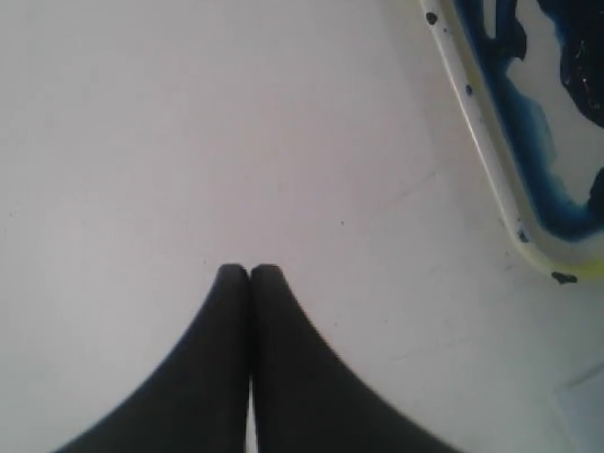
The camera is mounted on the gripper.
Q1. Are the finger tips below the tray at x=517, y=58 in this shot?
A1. yes

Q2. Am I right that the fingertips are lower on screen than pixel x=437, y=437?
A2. no

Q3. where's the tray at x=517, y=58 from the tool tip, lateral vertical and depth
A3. right 11.9 cm; up 2.6 cm; forward 14.5 cm

